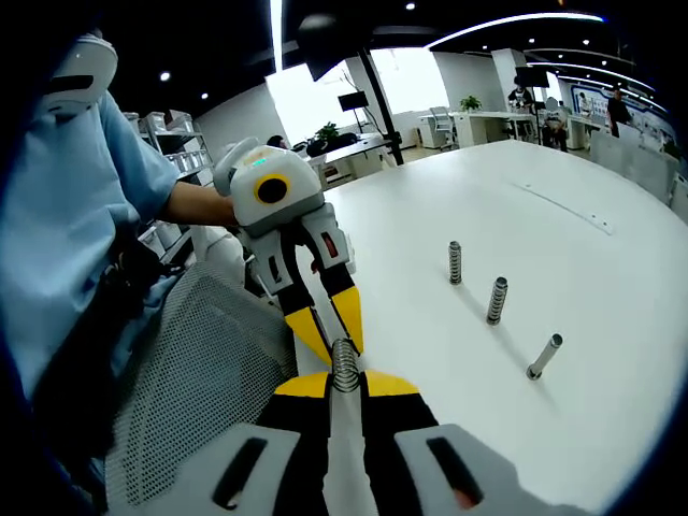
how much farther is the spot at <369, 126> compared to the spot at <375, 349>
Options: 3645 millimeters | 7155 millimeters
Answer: 3645 millimeters
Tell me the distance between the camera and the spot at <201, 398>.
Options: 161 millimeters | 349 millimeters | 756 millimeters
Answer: 161 millimeters
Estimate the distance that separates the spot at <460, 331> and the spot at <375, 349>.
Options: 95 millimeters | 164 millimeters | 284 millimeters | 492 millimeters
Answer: 95 millimeters
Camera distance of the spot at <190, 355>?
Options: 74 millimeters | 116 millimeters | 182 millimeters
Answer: 182 millimeters
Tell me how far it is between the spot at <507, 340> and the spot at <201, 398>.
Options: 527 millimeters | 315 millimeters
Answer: 315 millimeters
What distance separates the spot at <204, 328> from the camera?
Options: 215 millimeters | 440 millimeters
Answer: 215 millimeters
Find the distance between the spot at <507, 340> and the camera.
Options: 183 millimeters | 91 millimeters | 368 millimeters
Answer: 183 millimeters
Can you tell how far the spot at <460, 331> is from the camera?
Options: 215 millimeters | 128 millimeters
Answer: 215 millimeters
